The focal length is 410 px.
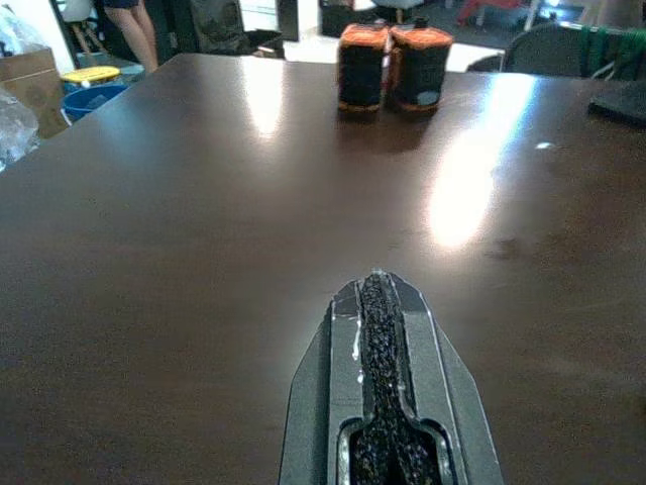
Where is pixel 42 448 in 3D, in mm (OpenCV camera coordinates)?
(-117, 84, 170)

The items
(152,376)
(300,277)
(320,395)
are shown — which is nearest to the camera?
(320,395)

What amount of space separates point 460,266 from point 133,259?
0.683ft

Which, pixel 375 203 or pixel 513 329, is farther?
pixel 375 203

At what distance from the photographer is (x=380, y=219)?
0.299 metres

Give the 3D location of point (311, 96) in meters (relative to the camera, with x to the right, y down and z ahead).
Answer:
(-0.017, -0.179, 0.497)

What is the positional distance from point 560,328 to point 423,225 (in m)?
0.110

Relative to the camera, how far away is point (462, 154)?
0.387m

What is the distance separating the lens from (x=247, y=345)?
8.23 inches

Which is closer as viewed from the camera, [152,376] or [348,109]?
[152,376]

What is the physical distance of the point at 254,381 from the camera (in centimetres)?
19.3

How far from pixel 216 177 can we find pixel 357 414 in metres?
0.308

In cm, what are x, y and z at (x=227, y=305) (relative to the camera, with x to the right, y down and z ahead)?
(-5.5, 3.5, 23.1)

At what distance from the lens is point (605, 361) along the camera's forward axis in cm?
20.4

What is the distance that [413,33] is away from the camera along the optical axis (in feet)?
1.481

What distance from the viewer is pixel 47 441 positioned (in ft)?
0.565

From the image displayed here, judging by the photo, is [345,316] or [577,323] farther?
[577,323]

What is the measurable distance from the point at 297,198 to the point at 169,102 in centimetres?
26.1

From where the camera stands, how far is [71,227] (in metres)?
0.290

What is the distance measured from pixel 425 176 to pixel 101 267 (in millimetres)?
256

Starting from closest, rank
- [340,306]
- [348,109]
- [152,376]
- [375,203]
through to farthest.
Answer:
[340,306] < [152,376] < [375,203] < [348,109]

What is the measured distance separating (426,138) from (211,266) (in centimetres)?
26.0

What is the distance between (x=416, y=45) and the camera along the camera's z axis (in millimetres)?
434
